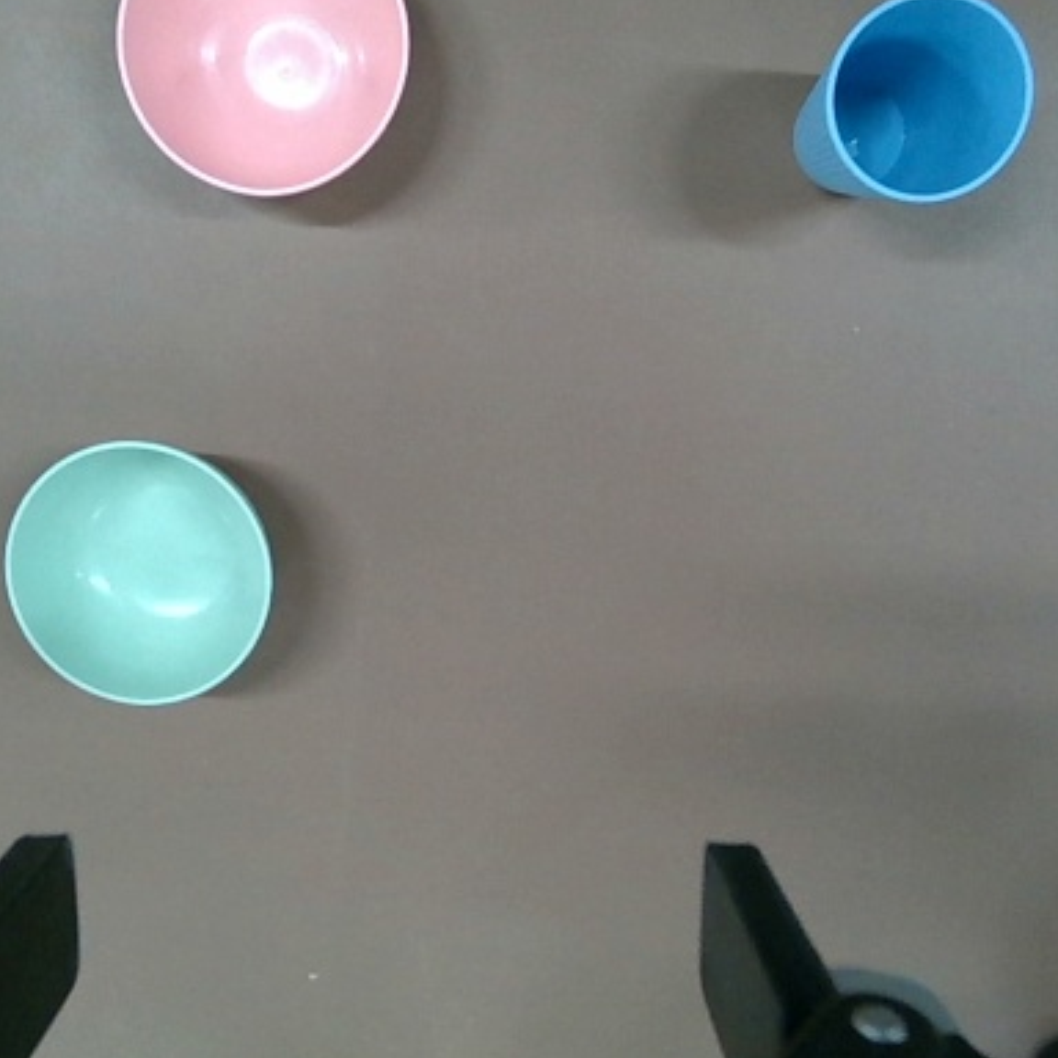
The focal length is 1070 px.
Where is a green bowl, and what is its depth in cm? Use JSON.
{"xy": [136, 555], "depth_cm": 58.4}
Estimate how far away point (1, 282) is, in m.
0.566
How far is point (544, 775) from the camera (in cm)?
59.5
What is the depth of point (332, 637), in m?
0.589
